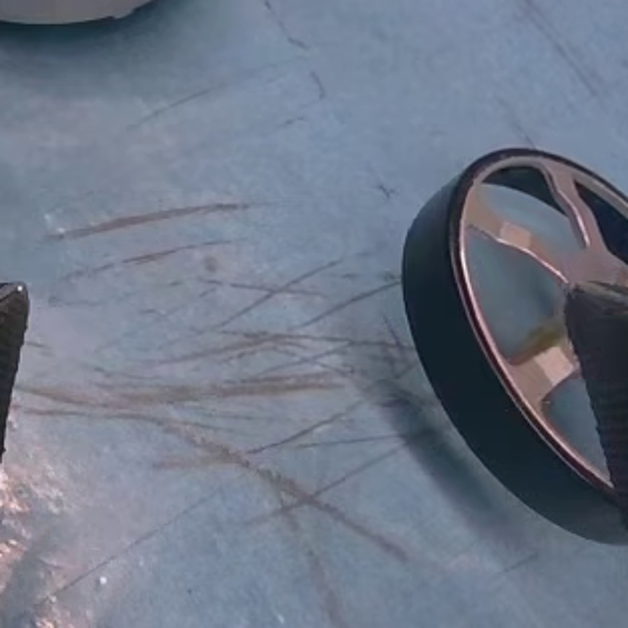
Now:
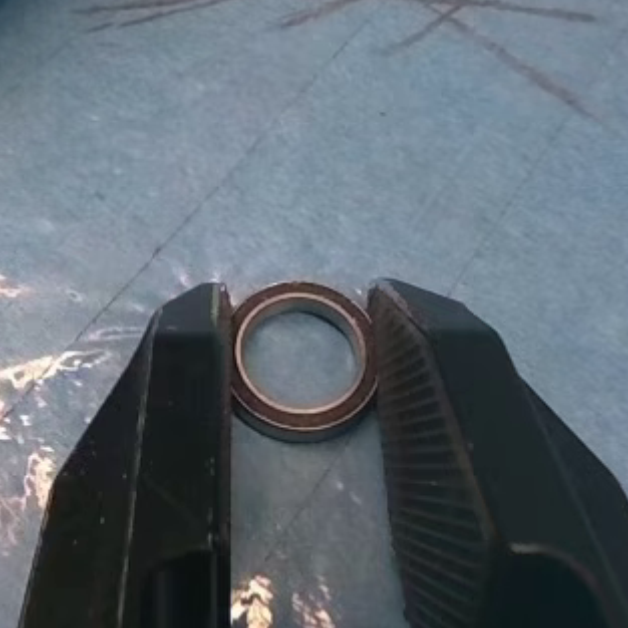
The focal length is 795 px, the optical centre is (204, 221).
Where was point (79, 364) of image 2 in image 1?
out of view
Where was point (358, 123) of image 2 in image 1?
[165, 592]
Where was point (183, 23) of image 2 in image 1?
[75, 429]
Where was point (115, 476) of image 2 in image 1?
on the gripper
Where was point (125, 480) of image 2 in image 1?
on the gripper
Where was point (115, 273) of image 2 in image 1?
out of view
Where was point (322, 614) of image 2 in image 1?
out of view
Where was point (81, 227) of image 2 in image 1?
out of view
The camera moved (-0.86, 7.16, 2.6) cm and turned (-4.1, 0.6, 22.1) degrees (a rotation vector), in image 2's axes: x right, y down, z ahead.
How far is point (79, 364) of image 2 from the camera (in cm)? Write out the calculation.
Same point in image 1: out of view, so can't triangulate
Estimated depth ≈ 10.4 cm
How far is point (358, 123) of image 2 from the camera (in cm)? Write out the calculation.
Same point in image 1: (165, 592)
Lens distortion: small
Without the rotation = (165, 592) rotated by (4.1, -0.6, -22.1) degrees = (286, 515)
Disparity in y = 515 − 123 = 392 px
Pixels from centre = 515 − 221 = 294 px
Depth = (focal length × move down − pixels from centre × move ahead) / disparity = (795 × 7.16 − 294 × 2.6) / 392 = (5692.2 − 764.4) / 392 = 4927.8 / 392 = 12.6 cm
